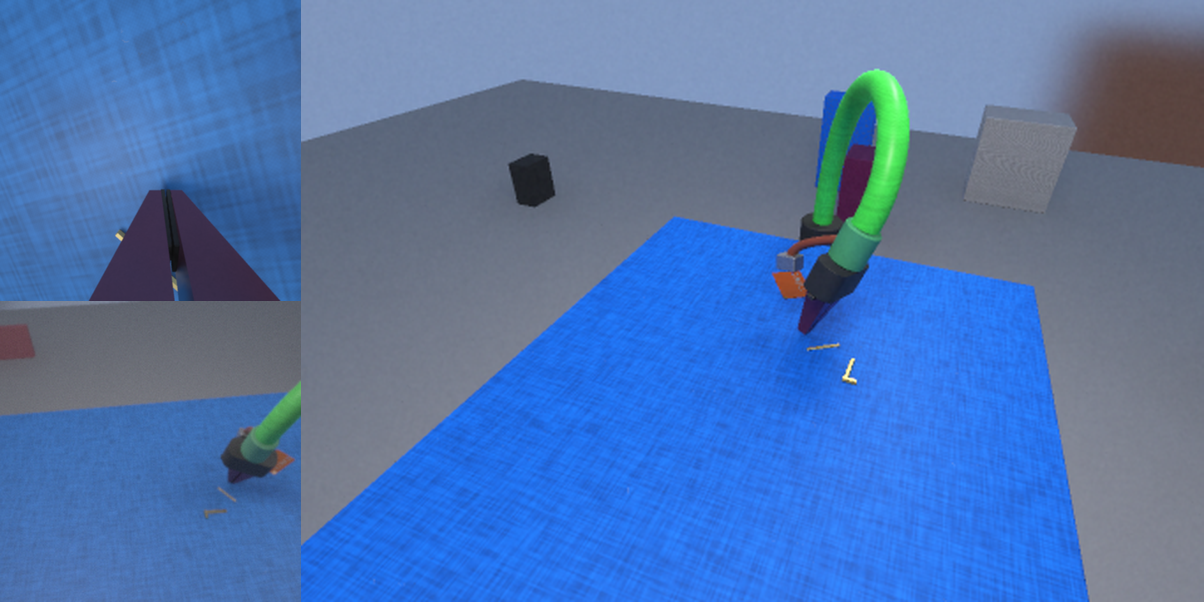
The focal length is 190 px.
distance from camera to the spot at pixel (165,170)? Close to 98 mm.
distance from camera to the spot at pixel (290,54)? Close to 78 mm.
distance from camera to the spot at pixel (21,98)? Close to 109 mm.
